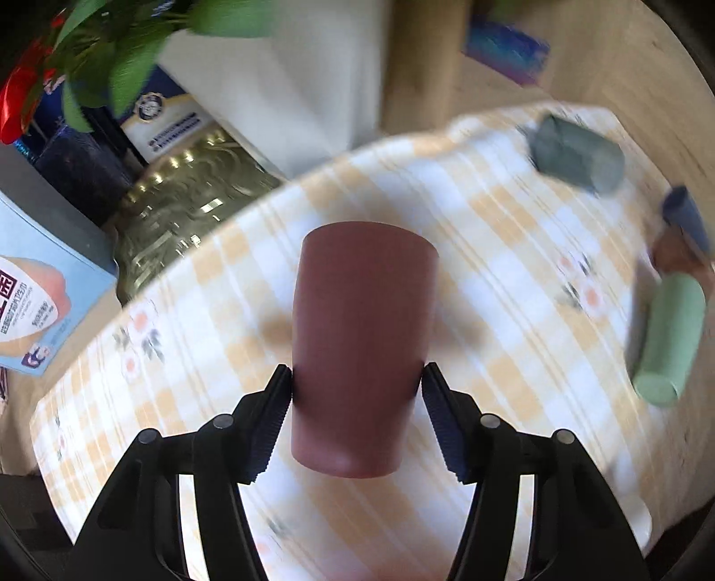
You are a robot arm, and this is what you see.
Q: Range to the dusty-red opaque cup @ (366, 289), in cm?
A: 9.6
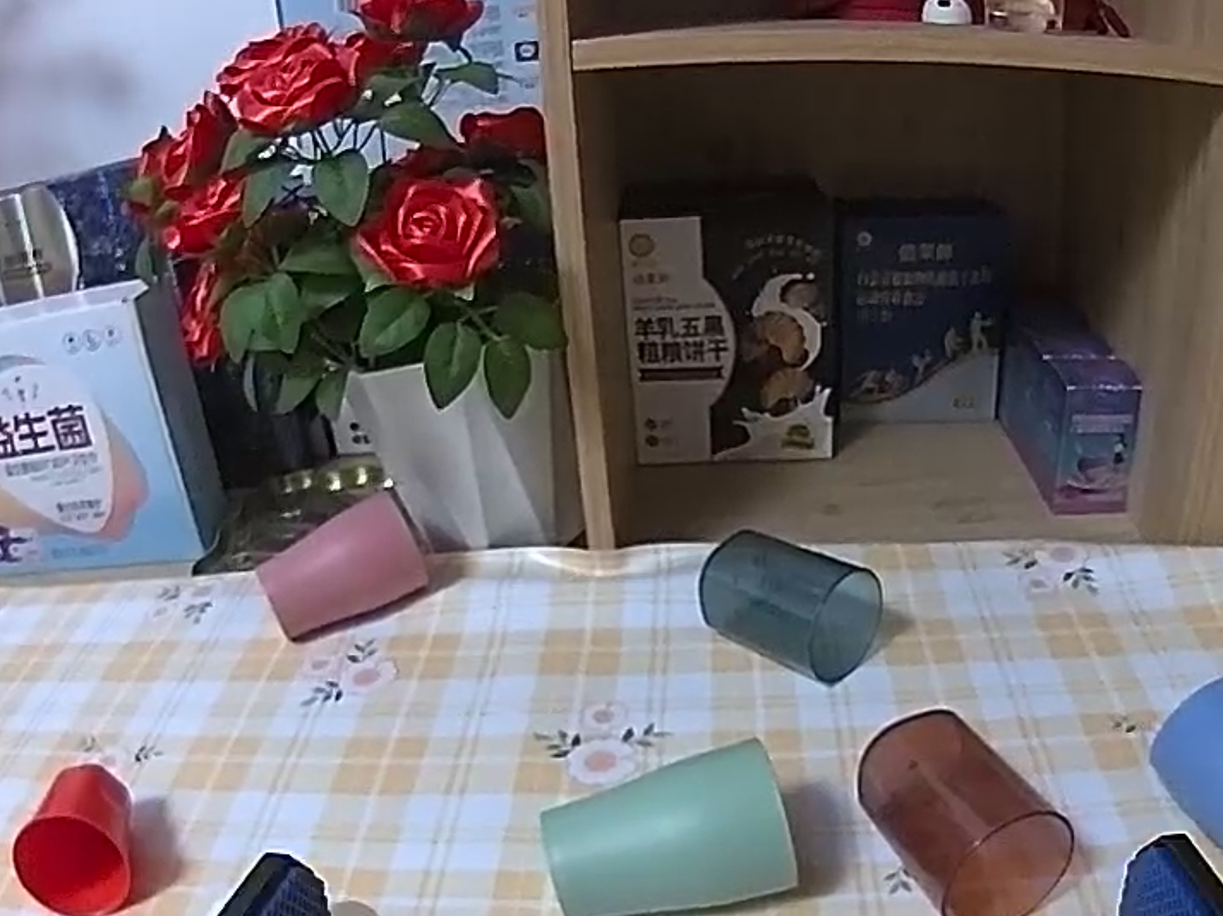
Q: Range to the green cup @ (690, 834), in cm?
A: 44.4
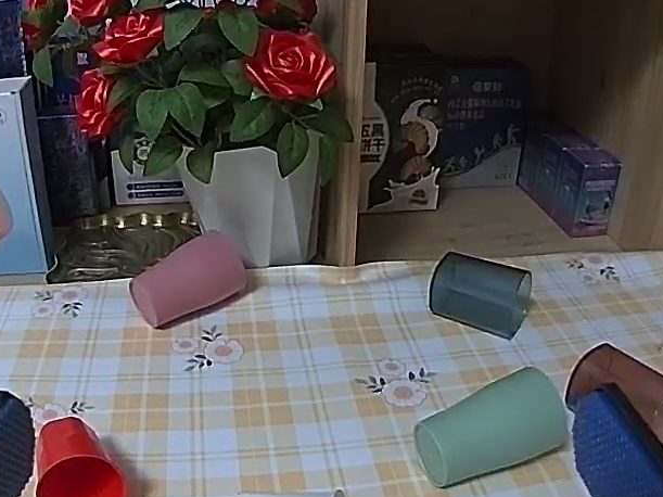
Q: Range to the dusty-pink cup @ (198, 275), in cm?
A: 65.9
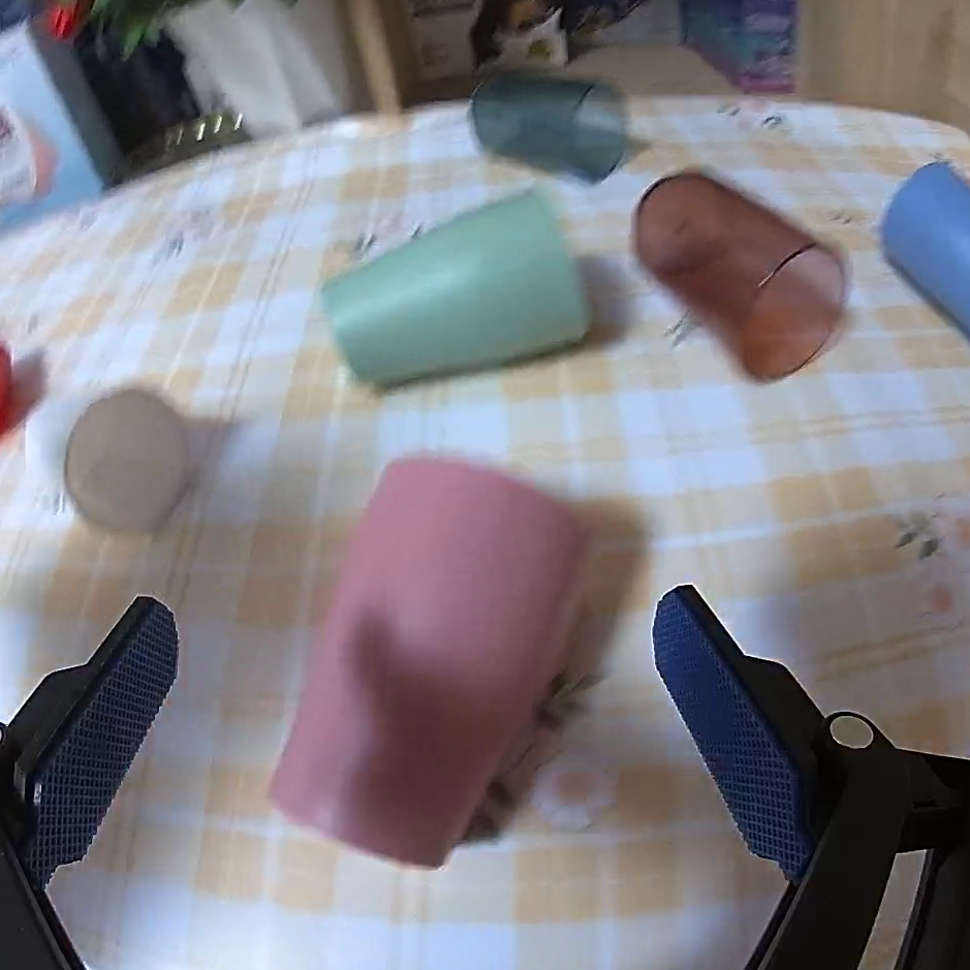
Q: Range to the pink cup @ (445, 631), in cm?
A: 15.2
